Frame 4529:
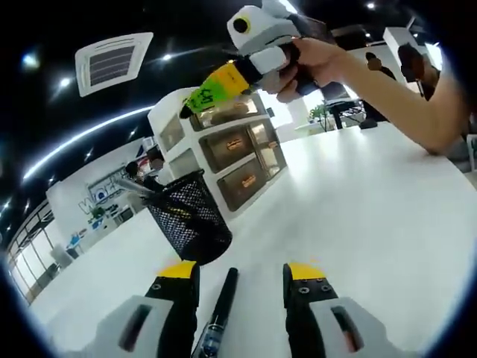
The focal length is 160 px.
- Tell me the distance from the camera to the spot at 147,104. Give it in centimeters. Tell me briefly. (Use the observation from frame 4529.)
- That's 273.1 centimeters.
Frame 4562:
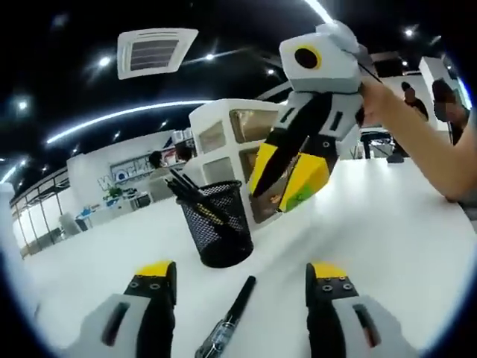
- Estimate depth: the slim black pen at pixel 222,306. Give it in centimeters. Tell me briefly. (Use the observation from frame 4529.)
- 9.7 centimeters, roughly.
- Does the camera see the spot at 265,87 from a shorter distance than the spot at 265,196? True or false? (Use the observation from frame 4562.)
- False
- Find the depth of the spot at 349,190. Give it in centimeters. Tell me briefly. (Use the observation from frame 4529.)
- Maybe 17.2 centimeters.
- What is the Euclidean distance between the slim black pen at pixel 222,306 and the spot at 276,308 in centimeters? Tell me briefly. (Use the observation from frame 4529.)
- ~4.2 centimeters
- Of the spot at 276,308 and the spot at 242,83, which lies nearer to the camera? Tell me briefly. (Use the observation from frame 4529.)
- It's the spot at 276,308.
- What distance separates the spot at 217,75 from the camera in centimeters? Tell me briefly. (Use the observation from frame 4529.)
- Its depth is about 12.4 centimeters.
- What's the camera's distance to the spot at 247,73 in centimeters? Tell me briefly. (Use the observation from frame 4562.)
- 289.1 centimeters or so.
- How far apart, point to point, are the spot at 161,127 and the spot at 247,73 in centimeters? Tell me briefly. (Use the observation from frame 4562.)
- ~297.0 centimeters
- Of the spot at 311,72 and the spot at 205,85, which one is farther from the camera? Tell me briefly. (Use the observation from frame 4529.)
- Farther: the spot at 311,72
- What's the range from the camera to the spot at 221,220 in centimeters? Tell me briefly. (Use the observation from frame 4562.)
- Roughly 18.1 centimeters from the viewpoint.
